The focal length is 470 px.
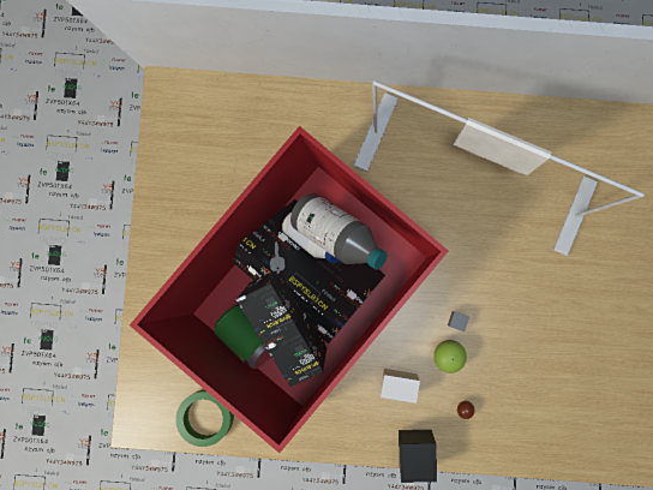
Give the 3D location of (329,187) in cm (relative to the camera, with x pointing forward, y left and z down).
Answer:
(94.7, -0.8, -11.4)

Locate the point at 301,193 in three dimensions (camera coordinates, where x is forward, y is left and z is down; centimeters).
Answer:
(95.3, 4.6, -10.1)

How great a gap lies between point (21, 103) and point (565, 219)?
175.7 cm

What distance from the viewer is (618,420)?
852mm

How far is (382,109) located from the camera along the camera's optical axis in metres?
0.937

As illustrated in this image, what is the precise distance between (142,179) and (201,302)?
276 millimetres

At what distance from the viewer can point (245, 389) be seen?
2.645 feet

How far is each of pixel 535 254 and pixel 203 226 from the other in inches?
26.28

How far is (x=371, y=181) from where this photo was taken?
94.1 centimetres

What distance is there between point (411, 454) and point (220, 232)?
51.2 centimetres

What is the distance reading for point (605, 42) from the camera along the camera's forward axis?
0.696 meters

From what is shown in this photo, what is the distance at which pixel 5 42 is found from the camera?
174.3 cm

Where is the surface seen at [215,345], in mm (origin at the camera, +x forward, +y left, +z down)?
(891, 203, 187)

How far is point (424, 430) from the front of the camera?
88.7 cm

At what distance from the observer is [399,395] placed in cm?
84.3

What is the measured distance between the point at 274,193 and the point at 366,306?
0.283 m

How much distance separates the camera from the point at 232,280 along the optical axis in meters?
0.956

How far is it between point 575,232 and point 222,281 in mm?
707
